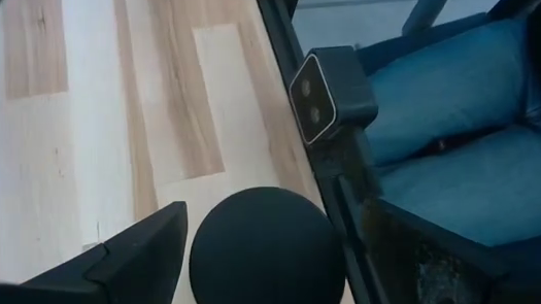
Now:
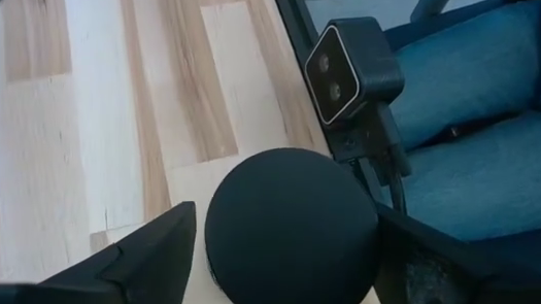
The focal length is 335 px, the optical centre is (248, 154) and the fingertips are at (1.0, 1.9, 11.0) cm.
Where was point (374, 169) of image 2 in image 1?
[351, 188]
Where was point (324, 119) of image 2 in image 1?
[305, 139]
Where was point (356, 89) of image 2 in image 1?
[333, 114]
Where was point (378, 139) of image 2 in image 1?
[353, 162]
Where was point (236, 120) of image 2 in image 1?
[223, 138]
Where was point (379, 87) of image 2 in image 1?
[354, 113]
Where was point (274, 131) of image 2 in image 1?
[259, 150]
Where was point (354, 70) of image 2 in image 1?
[332, 97]
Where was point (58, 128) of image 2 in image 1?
[54, 144]
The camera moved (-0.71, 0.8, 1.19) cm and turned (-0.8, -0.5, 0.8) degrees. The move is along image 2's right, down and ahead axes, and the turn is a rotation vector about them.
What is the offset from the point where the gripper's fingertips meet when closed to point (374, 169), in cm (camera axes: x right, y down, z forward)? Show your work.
In image 1: (351, 188)
Lens distortion: small
With the camera's turn undone = (351, 188) rotated by (0.8, 0.5, -0.8) degrees = (355, 182)
Parallax in x = 355 - 374 = -19 px
Pixels from centre = 355 - 248 = 107 px
Depth = (focal length * move right - pixels from centre * move ahead) / parallax = (335 * (-0.71) - 107 * 1.19) / (-19) = (-237.85 - 127.33) / (-19) = -365.18 / (-19) = 19.2 cm
Right of the camera = (x - centre x) * depth / focal length = (374 - 248) * 19.2 / 335 = 7.2 cm
Down from the camera = (y - centre y) * depth / focal length = (169 - 154) * 19.2 / 335 = 0.9 cm
Offset = (right, down, depth) - fingertips = (7.2, 0.9, 19.2) - (1.0, 1.9, 11.0) = (6.2, -1.0, 8.2) cm
Would the fingertips close on that exact spot? no
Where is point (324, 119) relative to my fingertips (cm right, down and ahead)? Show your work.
In image 1: (305, 139)
Lens distortion: small
With the camera's turn undone = (305, 139) rotated by (0.8, 0.5, -0.8) degrees = (308, 133)
Parallax in x = 308 - 324 = -16 px
Pixels from centre = 308 - 248 = 60 px
Depth = (focal length * move right - pixels from centre * move ahead) / parallax = (335 * (-0.71) - 60 * 1.19) / (-16) = (-237.85 - 71.4) / (-16) = -309.25 / (-16) = 19.3 cm
Right of the camera = (x - centre x) * depth / focal length = (324 - 248) * 19.3 / 335 = 4.4 cm
Down from the camera = (y - centre y) * depth / focal length = (119 - 154) * 19.3 / 335 = -2.0 cm
Offset = (right, down, depth) - fingertips = (4.4, -2.0, 19.3) - (1.0, 1.9, 11.0) = (3.4, -3.9, 8.3) cm
Would the fingertips close on that exact spot? no
